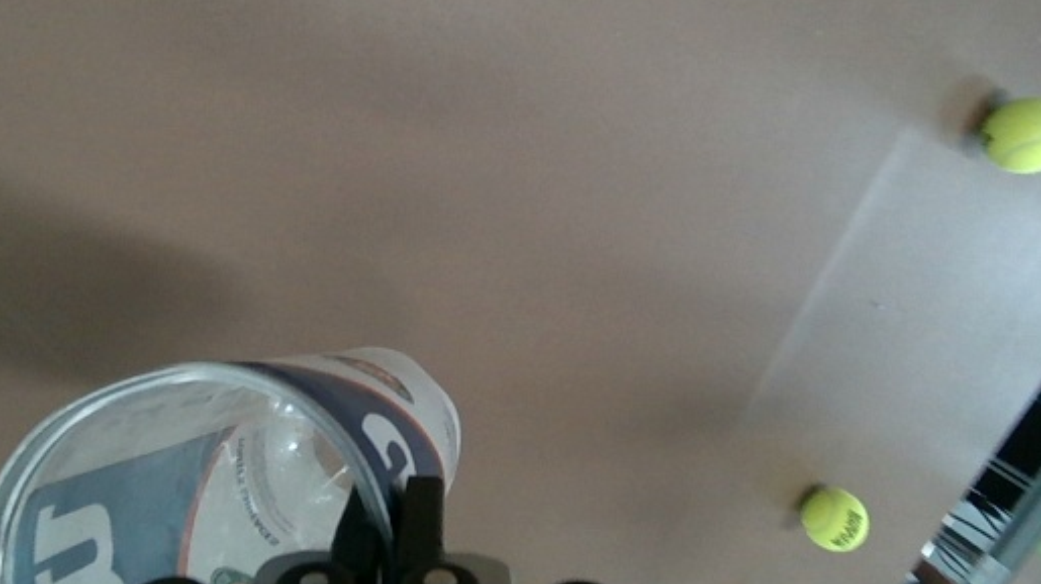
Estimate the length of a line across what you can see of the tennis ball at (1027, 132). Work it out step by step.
Real span ≈ 7.1 cm
Edge pixels: (1017, 99), (1040, 170)
Span in the image = √((1040 − 1017)² + (170 − 99)²) = 75 px
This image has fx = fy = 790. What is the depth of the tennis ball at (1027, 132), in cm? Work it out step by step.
Depth = focal length × real span / span in the image = 790 × 7.1 / 75 = 74.8 cm
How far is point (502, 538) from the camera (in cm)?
63.1
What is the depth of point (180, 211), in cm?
36.6
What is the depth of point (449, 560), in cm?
13.0
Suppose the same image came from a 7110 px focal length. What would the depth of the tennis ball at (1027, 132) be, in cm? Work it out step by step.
Depth = focal length × real span / span in the image = 7110 × 7.1 / 75 = 673.1 cm
